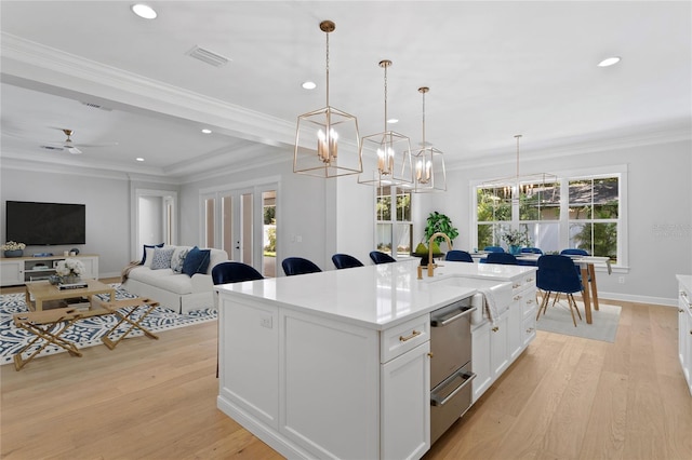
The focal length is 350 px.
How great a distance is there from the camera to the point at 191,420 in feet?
7.29

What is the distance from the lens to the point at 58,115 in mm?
4660

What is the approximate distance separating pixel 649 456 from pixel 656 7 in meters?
2.84

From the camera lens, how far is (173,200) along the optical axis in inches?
379

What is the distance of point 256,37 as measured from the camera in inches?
107

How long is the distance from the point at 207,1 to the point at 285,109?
2.07 m

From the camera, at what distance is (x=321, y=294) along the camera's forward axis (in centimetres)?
202

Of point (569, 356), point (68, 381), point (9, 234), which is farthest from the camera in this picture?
point (9, 234)

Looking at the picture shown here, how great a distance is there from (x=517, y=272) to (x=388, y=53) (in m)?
2.24

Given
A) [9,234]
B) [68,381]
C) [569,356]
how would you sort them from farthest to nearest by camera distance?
[9,234] > [569,356] > [68,381]

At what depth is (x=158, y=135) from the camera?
5.68 metres

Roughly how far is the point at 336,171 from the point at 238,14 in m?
3.15

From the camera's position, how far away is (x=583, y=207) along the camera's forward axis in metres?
6.22

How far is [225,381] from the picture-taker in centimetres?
229

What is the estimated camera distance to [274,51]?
2918mm

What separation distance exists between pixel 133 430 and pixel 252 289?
1.13 meters

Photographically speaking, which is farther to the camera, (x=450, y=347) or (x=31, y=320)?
(x=31, y=320)

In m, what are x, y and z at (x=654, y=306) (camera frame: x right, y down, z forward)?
(4.76, 1.18, 5.34)

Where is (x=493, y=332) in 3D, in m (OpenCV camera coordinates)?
(1.07, 0.74, 2.50)

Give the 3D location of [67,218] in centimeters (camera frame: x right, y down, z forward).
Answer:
(-625, -26, 778)

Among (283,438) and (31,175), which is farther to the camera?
(31,175)

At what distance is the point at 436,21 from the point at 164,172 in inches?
324

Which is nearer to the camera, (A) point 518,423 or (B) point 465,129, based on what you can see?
(A) point 518,423
